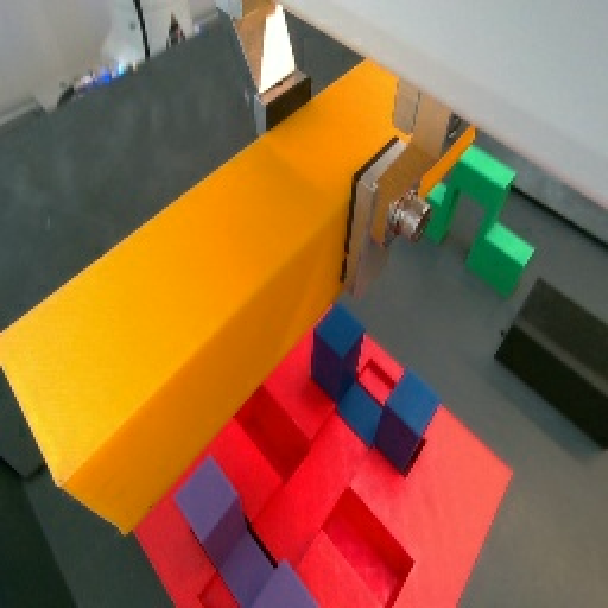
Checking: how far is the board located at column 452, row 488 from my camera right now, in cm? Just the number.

29.4

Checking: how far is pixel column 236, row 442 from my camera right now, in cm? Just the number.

30.9

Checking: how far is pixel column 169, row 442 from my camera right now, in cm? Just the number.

10.9

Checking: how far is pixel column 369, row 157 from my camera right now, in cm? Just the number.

13.5

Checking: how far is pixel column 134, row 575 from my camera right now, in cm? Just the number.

30.8

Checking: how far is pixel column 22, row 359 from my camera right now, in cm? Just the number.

9.6

